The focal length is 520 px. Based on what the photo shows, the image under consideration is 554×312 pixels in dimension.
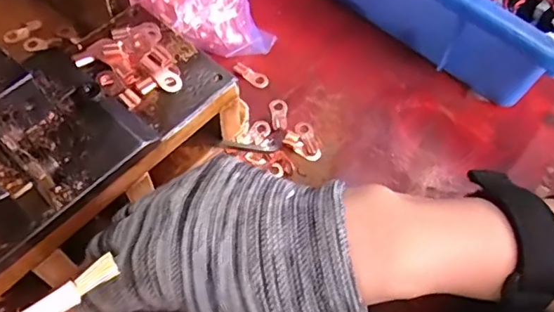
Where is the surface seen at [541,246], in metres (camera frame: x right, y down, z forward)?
(0.113, 0.038, 0.220)

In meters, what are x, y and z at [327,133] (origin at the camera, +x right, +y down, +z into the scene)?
(0.033, -0.014, 0.343)

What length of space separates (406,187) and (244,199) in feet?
0.485

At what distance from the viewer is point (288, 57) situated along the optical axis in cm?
37.6

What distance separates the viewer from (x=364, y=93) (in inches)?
14.29

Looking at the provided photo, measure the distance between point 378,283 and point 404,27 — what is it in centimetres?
21.3

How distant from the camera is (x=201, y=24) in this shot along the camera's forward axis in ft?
1.150

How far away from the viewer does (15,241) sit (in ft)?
0.743

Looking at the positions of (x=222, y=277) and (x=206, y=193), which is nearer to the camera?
(x=222, y=277)

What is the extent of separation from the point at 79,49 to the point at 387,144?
0.193m

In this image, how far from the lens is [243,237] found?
0.200m

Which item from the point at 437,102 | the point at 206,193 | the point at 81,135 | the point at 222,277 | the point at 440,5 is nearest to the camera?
the point at 222,277

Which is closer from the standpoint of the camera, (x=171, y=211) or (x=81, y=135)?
(x=171, y=211)

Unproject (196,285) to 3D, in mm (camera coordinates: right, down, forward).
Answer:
(-30, 47, 192)

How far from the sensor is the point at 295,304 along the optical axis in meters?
0.198

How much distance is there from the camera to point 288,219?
0.207 metres

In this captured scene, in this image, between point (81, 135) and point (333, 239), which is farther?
point (81, 135)

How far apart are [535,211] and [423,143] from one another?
117 mm

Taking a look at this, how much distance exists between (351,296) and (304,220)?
0.034 metres

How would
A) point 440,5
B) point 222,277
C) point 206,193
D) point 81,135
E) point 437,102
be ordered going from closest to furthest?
point 222,277, point 206,193, point 81,135, point 440,5, point 437,102

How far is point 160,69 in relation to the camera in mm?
283

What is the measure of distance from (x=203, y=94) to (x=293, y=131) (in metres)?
0.082

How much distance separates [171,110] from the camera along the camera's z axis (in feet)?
0.902
